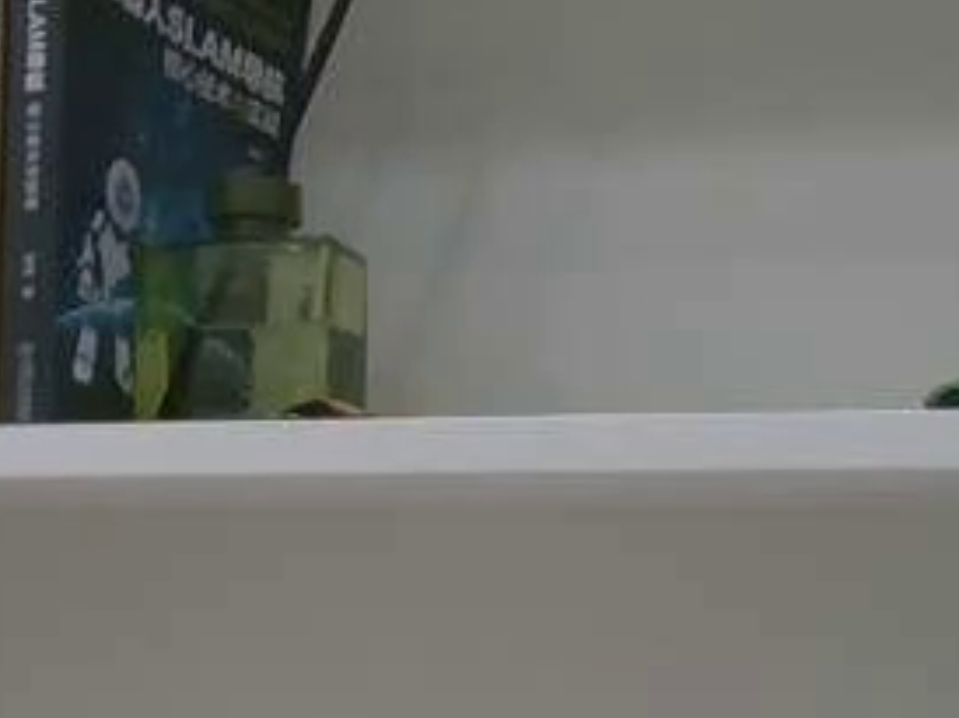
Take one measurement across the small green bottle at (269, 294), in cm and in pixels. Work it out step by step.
True size ≈ 9.7 cm
Opposite edges: (138, 294), (365, 294)
Size in pixels = 365 - 138 = 227 px
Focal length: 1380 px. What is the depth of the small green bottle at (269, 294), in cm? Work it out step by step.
Distance = focal length × true size / size in pixels = 1380 × 9.7 / 227 = 59.0 cm
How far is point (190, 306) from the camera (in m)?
0.578
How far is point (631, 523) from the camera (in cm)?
65.9
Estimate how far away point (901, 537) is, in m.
0.637
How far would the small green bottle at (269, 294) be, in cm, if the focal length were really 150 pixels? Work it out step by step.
Distance = focal length × true size / size in pixels = 150 × 9.7 / 227 = 6.4 cm
